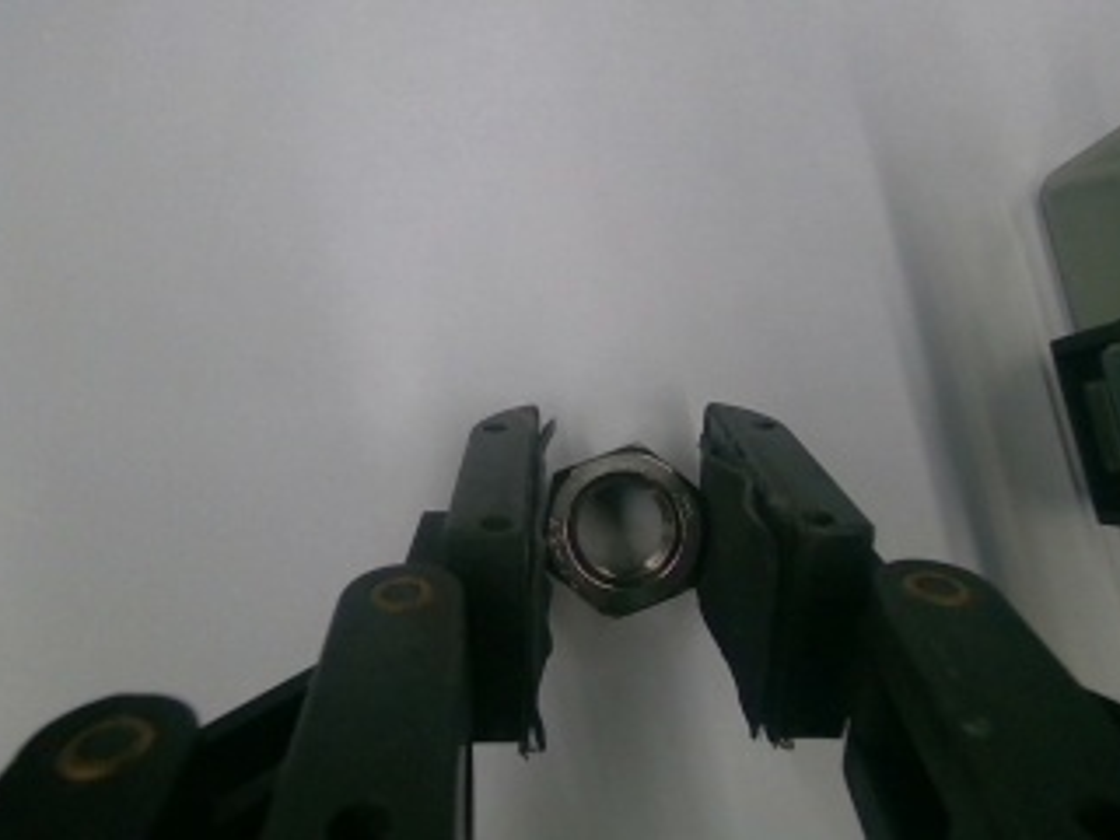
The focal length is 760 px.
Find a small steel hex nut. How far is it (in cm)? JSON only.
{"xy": [624, 575], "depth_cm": 9.4}
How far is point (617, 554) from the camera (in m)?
0.110
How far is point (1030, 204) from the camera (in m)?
0.115
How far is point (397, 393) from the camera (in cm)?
11.3
